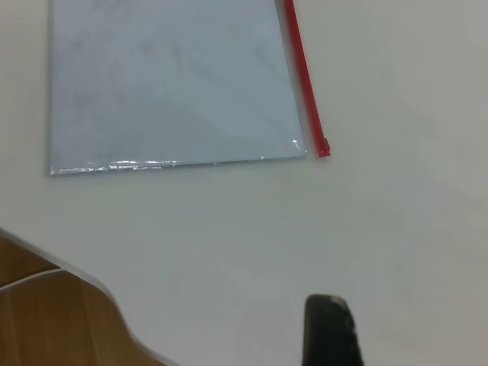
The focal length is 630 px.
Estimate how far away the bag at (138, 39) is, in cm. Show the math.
True size ≈ 23.3 cm
Edges: (49, 45), (297, 31)
Apparent size = sqrt((297 - 49)^2 + (45 - 31)^2) = 248 px
Depth = focal length * true size / apparent size = 630 * 23.3 / 248 = 59.2 cm
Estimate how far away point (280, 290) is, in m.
0.485
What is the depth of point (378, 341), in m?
0.471
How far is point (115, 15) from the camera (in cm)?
61.0
